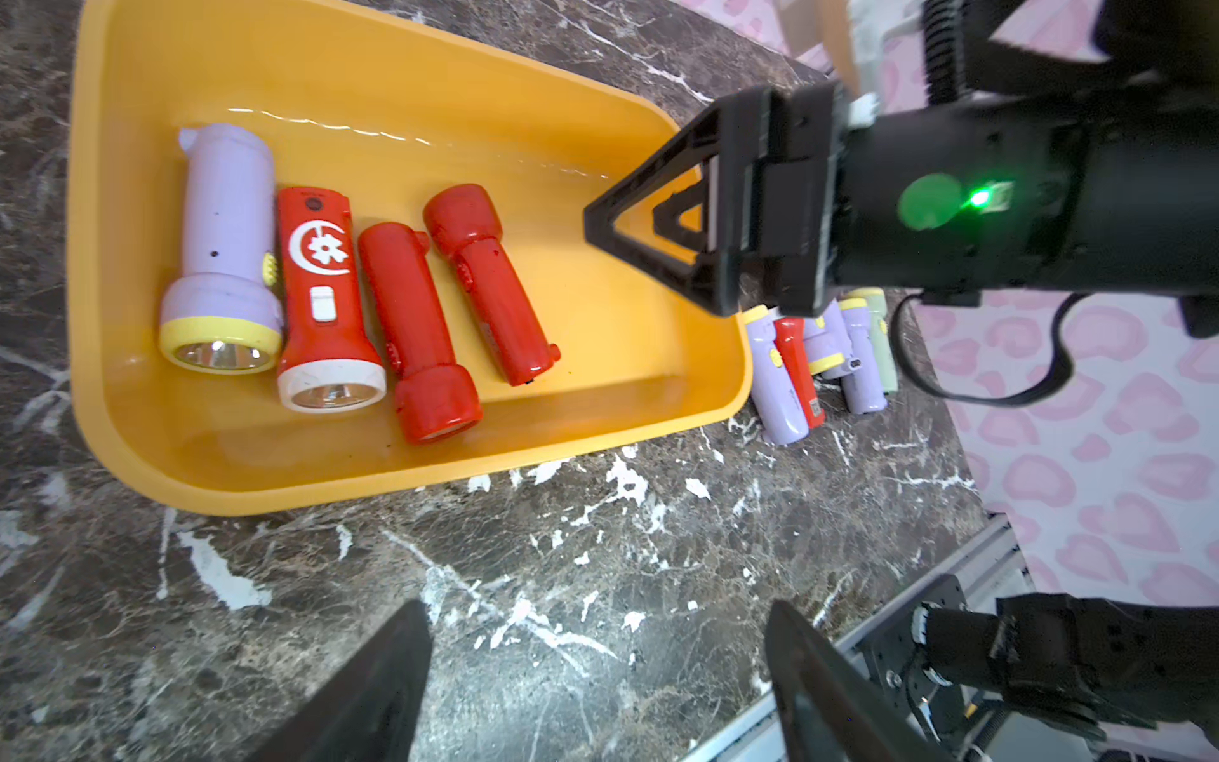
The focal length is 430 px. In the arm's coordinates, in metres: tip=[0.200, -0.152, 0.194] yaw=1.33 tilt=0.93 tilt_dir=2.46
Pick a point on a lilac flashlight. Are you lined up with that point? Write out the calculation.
Lilac flashlight: pixel (222, 264)
Spot straight below the gripper: (438, 572)
Gap right in the picture ≈ -0.120 m
Gap up in the picture ≈ 0.130 m
Picture right, in the arm's axes = (cos(yaw), sin(yaw)) = (cos(1.33), sin(1.33)) = (0.238, 0.971)
Picture up, in the arm's axes = (-sin(yaw), cos(yaw)) = (-0.971, 0.238)
Move = gap right × picture right + gap up × picture up = -0.120 × (0.238, 0.971) + 0.130 × (-0.971, 0.238) = (-0.155, -0.086) m
Target = tip + move = (0.200, -0.152) + (-0.155, -0.086) = (0.045, -0.238) m
Distance to move = √((-0.155)² + (-0.086)²) = 0.177 m
Lined up (within 0.02 m)? 0.177 ≥ 0.02, so no
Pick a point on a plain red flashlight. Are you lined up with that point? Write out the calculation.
Plain red flashlight: pixel (416, 329)
Spot straight below the gripper: (438, 572)
Gap right in the picture ≈ -0.032 m
Gap up in the picture ≈ 0.120 m
Picture right, in the arm's axes = (cos(yaw), sin(yaw)) = (cos(1.33), sin(1.33)) = (0.238, 0.971)
Picture up, in the arm's axes = (-sin(yaw), cos(yaw)) = (-0.971, 0.238)
Move = gap right × picture right + gap up × picture up = -0.032 × (0.238, 0.971) + 0.120 × (-0.971, 0.238) = (-0.124, -0.003) m
Target = tip + move = (0.200, -0.152) + (-0.124, -0.003) = (0.076, -0.155) m
Distance to move = √((-0.124)² + (-0.003)²) = 0.124 m
Lined up (within 0.02 m)? 0.124 ≥ 0.02, so no
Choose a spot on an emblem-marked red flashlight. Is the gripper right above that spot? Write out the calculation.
Emblem-marked red flashlight: pixel (324, 296)
Spot straight below the gripper: (438, 572)
Gap right in the picture ≈ -0.079 m
Gap up in the picture ≈ 0.127 m
Picture right, in the arm's axes = (cos(yaw), sin(yaw)) = (cos(1.33), sin(1.33)) = (0.238, 0.971)
Picture up, in the arm's axes = (-sin(yaw), cos(yaw)) = (-0.971, 0.238)
Move = gap right × picture right + gap up × picture up = -0.079 × (0.238, 0.971) + 0.127 × (-0.971, 0.238) = (-0.142, -0.046) m
Target = tip + move = (0.200, -0.152) + (-0.142, -0.046) = (0.058, -0.198) m
Distance to move = √((-0.142)² + (-0.046)²) = 0.149 m
Lined up (within 0.02 m)? 0.149 ≥ 0.02, so no
